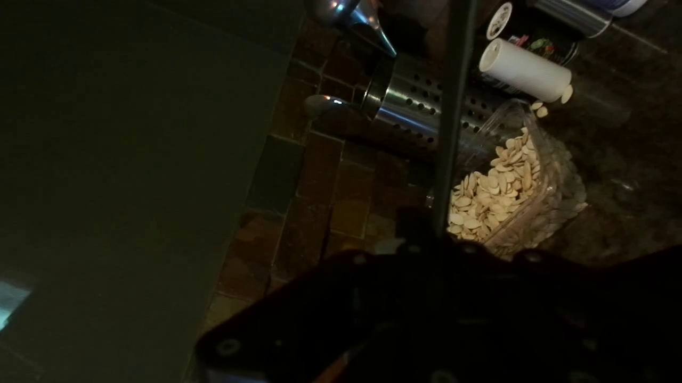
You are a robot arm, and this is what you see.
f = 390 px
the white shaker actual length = 98mm
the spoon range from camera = 444mm
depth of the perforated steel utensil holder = 450mm
